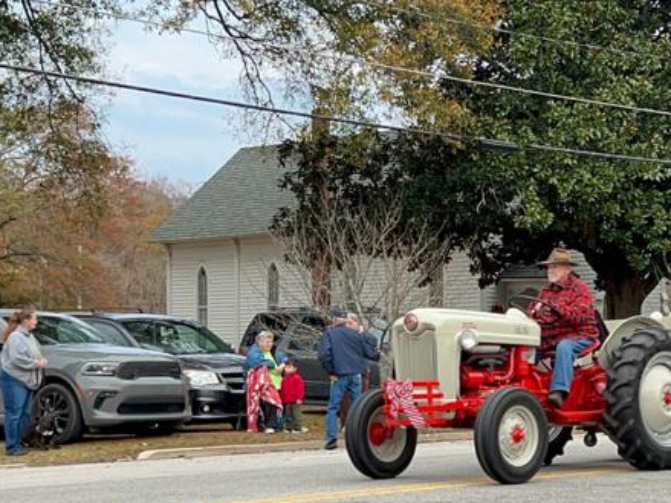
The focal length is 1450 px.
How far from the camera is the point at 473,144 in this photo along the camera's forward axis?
3057cm

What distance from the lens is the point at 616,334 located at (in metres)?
14.1

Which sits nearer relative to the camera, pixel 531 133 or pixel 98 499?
pixel 98 499

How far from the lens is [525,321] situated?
13096 mm

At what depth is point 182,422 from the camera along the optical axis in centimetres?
2021

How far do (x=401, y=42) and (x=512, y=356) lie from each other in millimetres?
15975

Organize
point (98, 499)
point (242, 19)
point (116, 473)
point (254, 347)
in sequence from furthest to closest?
point (242, 19) → point (254, 347) → point (116, 473) → point (98, 499)

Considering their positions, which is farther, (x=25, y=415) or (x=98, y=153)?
(x=98, y=153)

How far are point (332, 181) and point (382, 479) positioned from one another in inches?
829

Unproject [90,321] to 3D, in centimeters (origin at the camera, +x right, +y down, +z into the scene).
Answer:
(-366, 106, 2208)

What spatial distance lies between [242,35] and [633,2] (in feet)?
30.6

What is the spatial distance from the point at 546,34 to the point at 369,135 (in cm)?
446

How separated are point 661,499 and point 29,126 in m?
23.9

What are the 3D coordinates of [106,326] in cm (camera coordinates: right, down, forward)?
(-342, 112, 2201)

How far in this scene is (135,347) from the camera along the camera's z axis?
20.6 meters

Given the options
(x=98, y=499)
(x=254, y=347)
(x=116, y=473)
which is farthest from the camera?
(x=254, y=347)

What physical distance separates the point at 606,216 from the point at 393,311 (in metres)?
7.29

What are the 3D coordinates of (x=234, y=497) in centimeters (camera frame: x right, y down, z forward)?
(-82, 201, 1192)

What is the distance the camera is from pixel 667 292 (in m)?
35.8

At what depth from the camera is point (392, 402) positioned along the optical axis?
41.0 ft

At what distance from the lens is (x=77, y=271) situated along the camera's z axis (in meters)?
58.7

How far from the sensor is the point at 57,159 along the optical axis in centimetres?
3295

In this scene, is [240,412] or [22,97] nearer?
[240,412]
